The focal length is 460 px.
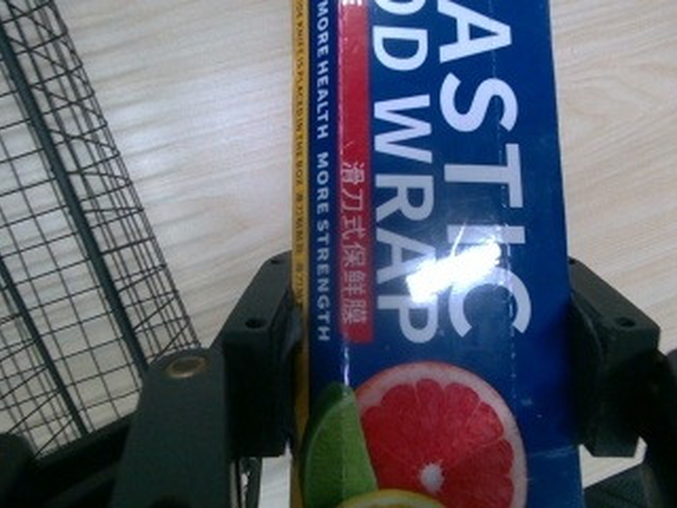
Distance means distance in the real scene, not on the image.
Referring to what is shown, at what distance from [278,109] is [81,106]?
98 mm

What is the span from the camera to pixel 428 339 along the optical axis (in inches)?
3.00

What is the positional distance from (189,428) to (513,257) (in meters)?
0.058

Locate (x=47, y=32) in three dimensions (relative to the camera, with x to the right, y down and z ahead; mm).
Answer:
(-143, -109, 237)

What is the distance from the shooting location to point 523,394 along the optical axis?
75mm

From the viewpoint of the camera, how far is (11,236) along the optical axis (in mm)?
249

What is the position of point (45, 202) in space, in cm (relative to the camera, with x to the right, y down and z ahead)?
(-15.1, -2.7, 24.9)

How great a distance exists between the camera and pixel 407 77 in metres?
0.083

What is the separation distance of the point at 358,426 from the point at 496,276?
0.034 m

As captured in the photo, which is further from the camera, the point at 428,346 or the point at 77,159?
the point at 77,159

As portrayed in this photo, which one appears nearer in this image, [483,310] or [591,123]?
[483,310]

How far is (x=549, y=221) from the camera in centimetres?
8.0

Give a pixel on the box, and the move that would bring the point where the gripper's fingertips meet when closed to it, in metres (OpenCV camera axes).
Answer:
[443,212], offset (0.000, -0.015, -0.033)

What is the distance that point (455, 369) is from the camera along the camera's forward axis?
0.247ft

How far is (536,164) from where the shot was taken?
0.269 feet

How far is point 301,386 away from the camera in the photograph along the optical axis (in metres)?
0.080

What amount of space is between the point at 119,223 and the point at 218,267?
5.6 centimetres

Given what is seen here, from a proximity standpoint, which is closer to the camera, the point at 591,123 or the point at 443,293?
the point at 443,293
